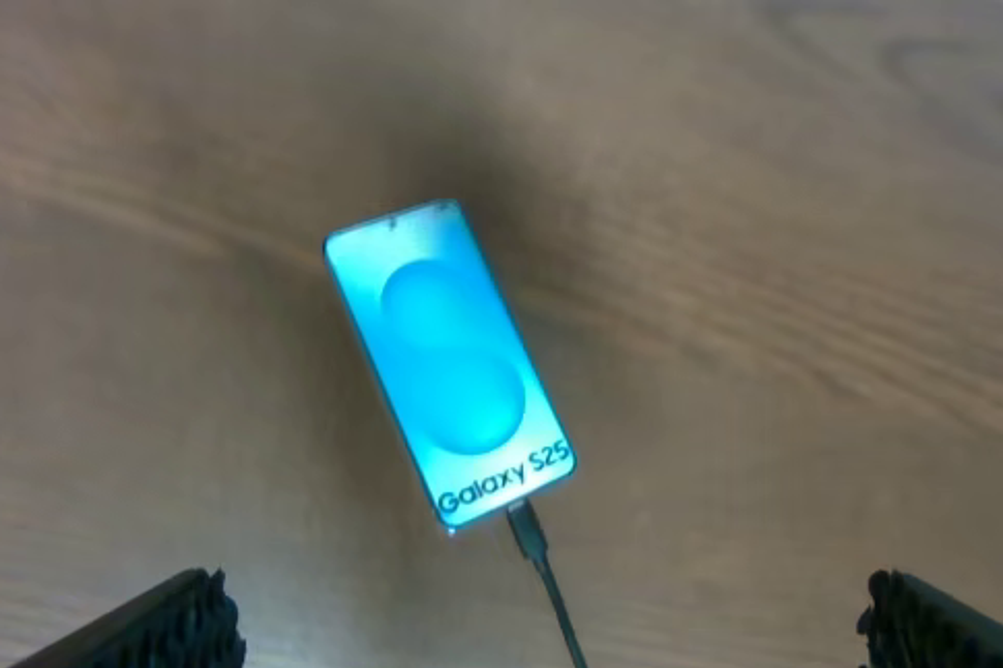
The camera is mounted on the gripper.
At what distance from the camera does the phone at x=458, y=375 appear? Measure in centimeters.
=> Roughly 30.6 centimeters
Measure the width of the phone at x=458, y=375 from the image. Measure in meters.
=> Roughly 0.067 meters
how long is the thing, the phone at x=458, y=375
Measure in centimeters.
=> Roughly 14.5 centimeters
